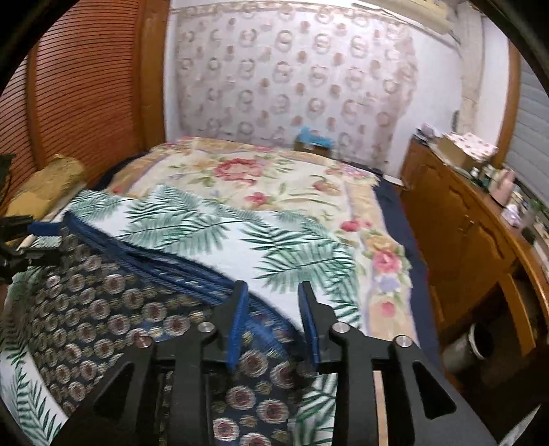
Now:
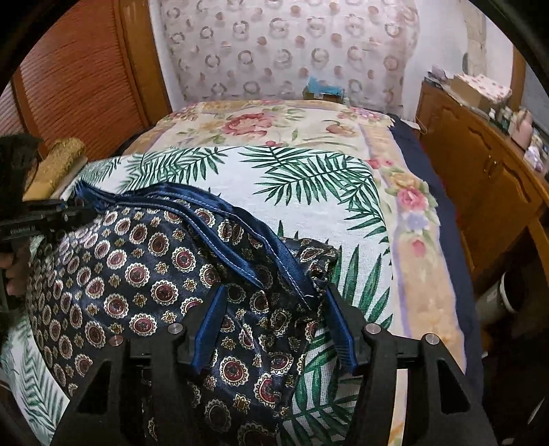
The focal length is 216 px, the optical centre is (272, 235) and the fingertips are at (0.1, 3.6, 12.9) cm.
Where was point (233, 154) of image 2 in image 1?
[235, 229]
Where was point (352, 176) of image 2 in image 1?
[337, 267]
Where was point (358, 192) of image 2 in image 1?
[341, 284]
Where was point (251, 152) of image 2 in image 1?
[251, 231]
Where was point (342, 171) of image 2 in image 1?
[329, 261]
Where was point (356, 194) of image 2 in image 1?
[340, 286]
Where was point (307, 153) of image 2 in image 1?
[300, 239]
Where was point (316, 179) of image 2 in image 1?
[306, 269]
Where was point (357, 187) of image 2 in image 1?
[341, 279]
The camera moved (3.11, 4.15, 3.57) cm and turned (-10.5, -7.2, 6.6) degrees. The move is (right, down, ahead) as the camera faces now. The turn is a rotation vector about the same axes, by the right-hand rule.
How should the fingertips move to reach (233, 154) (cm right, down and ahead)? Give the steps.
Match in image 1: (235, 229)
Lens distortion: too large to triangulate
Depth: about 27.7 cm
Right of the camera: about -5.3 cm
Down from the camera: about -11.1 cm
Offset = (right, down, depth) - fingertips = (-5.3, -11.1, 27.7) - (0.1, 3.6, 12.9) = (-5.4, -14.7, 14.8) cm
Between the fingers? no
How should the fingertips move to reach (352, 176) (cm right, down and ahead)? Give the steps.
Match in image 1: (337, 267)
Lens distortion: too large to triangulate
Depth: about 25.1 cm
Right of the camera: about 10.1 cm
Down from the camera: about -7.4 cm
Offset = (right, down, depth) - fingertips = (10.1, -7.4, 25.1) - (0.1, 3.6, 12.9) = (10.0, -11.0, 12.2) cm
Between the fingers? no
